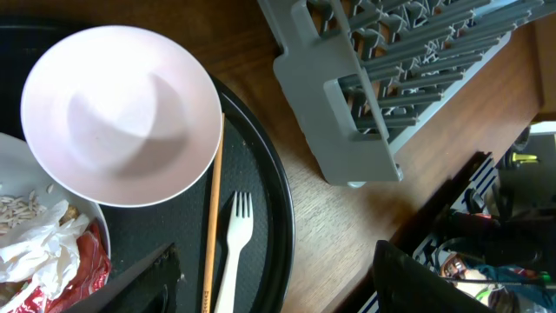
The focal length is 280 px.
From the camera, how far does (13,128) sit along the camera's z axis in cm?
19.4

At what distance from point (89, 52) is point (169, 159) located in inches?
3.74

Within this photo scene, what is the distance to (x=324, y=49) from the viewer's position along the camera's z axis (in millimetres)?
236

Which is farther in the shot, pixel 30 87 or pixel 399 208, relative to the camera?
pixel 399 208

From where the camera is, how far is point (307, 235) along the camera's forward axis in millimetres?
337

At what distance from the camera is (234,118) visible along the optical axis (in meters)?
0.269

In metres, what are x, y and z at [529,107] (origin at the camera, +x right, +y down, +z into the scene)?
(0.594, -0.118, 0.660)

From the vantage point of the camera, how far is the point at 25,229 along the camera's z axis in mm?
171

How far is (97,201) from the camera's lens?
0.587 ft

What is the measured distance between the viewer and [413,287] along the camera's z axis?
69 millimetres

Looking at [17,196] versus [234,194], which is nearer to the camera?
[17,196]

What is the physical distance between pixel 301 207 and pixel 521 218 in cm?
29.0

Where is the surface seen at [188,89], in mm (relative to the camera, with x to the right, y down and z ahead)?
(-72, -54, 227)

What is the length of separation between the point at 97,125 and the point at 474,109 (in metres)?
0.602

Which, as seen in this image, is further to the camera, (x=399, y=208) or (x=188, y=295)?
(x=399, y=208)

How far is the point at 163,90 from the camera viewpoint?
23.6cm

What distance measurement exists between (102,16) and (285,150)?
0.203 meters
